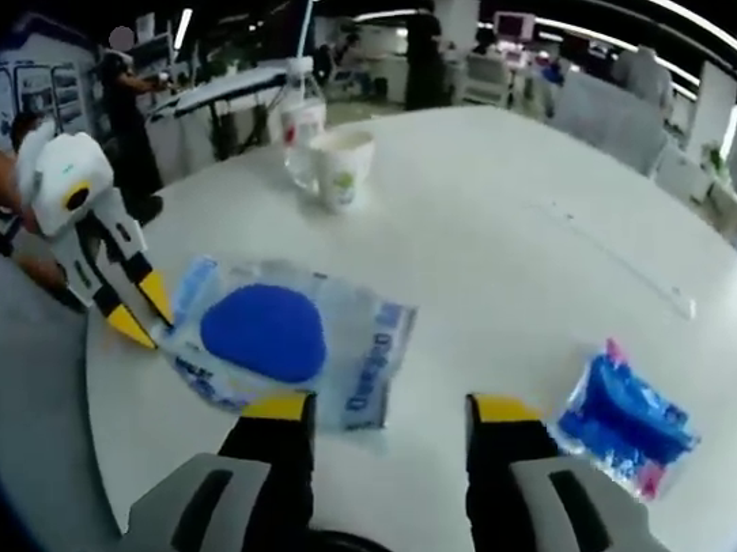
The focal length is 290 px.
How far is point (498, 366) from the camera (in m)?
0.191
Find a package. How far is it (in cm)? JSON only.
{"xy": [367, 328], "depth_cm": 21.4}
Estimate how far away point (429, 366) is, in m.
0.193
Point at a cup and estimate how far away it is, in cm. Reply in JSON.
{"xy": [343, 151], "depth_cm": 26.7}
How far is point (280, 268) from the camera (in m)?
0.260
